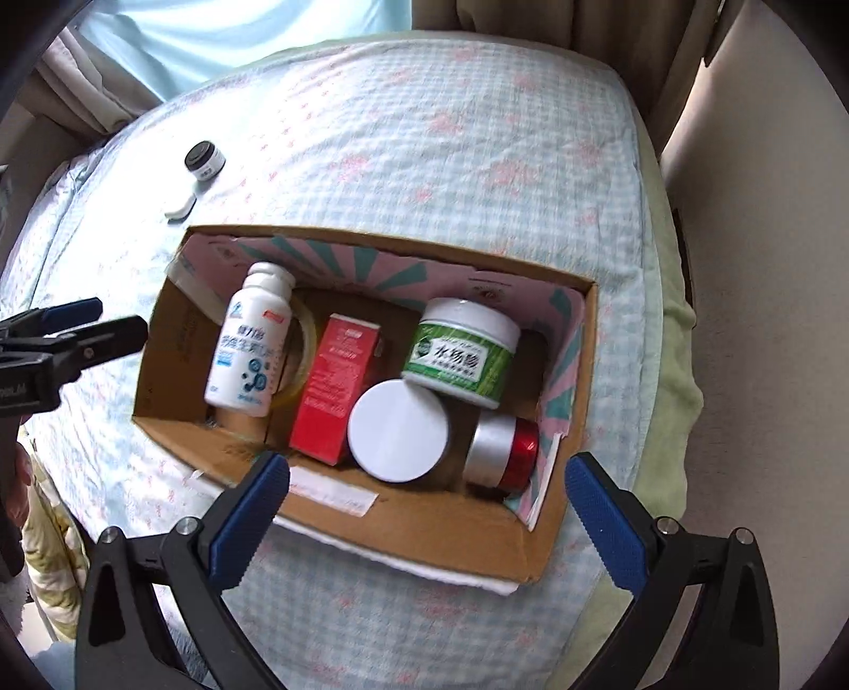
Question: Depth to the cardboard box @ (434,520), please.
Answer: 182 mm.

Question: How far from the camera would you say the white bottle @ (243,379) is?
Answer: 194 mm.

Question: What's the biggest dimension of the red carton @ (349,346)?
Answer: 106 mm.

